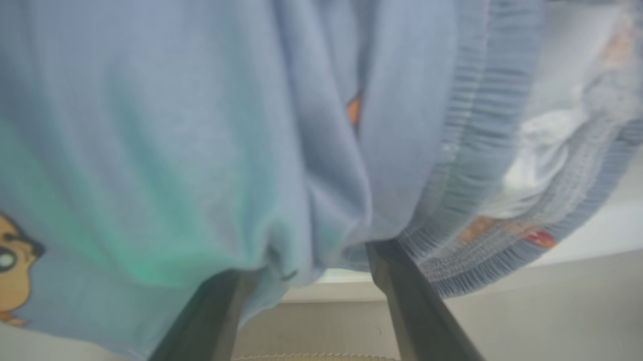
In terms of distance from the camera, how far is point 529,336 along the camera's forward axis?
39.0cm

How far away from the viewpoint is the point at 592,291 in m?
0.465

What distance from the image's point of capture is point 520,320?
0.400m

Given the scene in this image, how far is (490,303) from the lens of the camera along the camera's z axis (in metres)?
0.404

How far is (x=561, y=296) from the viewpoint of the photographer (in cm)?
44.5

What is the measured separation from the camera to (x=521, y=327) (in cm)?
39.5

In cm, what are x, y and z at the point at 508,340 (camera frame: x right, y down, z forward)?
(29.8, 23.5, 38.0)

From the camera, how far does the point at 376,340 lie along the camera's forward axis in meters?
0.328

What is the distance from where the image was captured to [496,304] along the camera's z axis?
406 mm

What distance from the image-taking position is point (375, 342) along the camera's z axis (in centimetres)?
32.7
